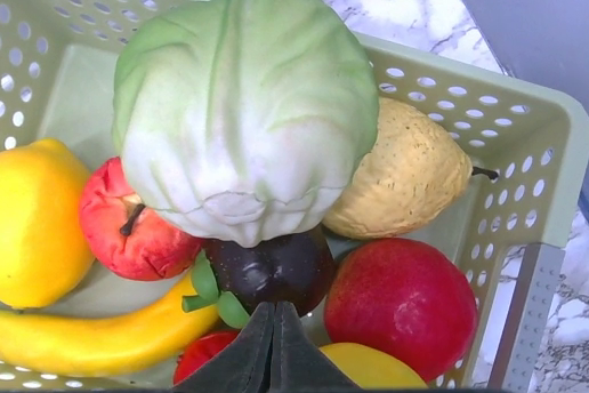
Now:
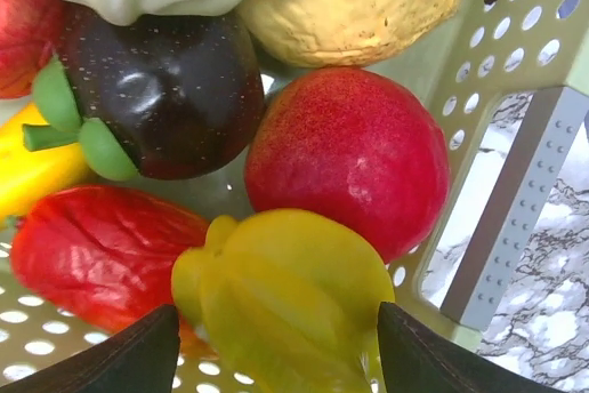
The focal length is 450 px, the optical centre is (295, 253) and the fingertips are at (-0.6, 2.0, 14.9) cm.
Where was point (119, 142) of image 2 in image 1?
[242, 304]
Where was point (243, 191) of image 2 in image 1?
[324, 329]
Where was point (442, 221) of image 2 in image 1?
[477, 338]
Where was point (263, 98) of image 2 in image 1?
[333, 266]
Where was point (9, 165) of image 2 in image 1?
[169, 320]
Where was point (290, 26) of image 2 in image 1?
[347, 220]
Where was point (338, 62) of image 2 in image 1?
[383, 236]
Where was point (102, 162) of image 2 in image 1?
[230, 317]
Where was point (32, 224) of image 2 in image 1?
[187, 360]
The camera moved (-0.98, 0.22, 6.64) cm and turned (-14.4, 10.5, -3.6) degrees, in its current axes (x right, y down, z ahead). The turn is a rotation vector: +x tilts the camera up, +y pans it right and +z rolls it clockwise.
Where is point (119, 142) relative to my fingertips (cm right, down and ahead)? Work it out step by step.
In image 1: (242, 304)
Lens distortion: small
Corrected for the turn = (242, 304) rotated by (14.4, -10.5, 3.6) degrees = (155, 183)
Parallax in y = 183 - 142 = 41 px
Pixels from centre = 183 - 253 = -70 px
Depth = (focal length * move down - pixels from centre * move ahead) / parallax = (450 * 0.22 - (-70) * 6.64) / 41 = (99 - (-464.8)) / 41 = 563.8 / 41 = 13.8 cm
Right of the camera = (x - centre x) * depth / focal length = (119 - 295) * 13.8 / 450 = -5.4 cm
Down from the camera = (y - centre y) * depth / focal length = (142 - 253) * 13.8 / 450 = -3.4 cm
Offset = (right, down, depth) - fingertips = (-5.4, -3.4, 13.8) - (-0.6, 2.0, 14.9) = (-4.8, -5.4, -1.1) cm
If I closed now, would that point be between the fingertips? no
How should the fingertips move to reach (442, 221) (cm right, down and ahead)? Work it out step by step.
In image 1: (477, 338)
Lens distortion: small
Corrected for the turn = (477, 338) rotated by (14.4, -10.5, 3.6) degrees = (382, 230)
Parallax in x = 382 - 442 = -60 px
Pixels from centre = 382 - 295 = 87 px
Depth = (focal length * move right - pixels from centre * move ahead) / parallax = (450 * (-0.98) - 87 * 6.64) / (-60) = (-441 - 577.68) / (-60) = -1018.68 / (-60) = 17.0 cm
Right of the camera = (x - centre x) * depth / focal length = (442 - 295) * 17.0 / 450 = 5.6 cm
Down from the camera = (y - centre y) * depth / focal length = (221 - 253) * 17.0 / 450 = -1.2 cm
Offset = (right, down, depth) - fingertips = (5.6, -1.2, 17.0) - (-0.6, 2.0, 14.9) = (6.2, -3.2, 2.1) cm
If I closed now, would that point be between the fingertips? no
